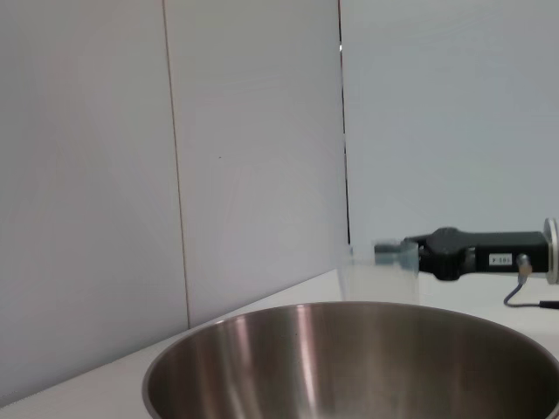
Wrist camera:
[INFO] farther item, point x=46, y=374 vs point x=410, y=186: point x=410, y=186
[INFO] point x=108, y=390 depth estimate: 49.3 cm
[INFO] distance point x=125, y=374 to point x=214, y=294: 18.8 cm
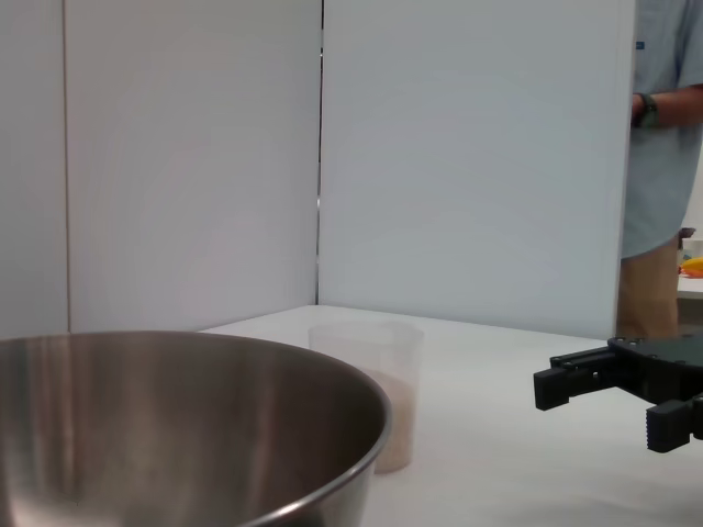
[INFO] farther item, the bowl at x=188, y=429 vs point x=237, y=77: point x=237, y=77
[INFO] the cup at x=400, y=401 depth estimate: 39.3 cm
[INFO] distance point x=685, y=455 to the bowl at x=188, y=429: 30.8 cm
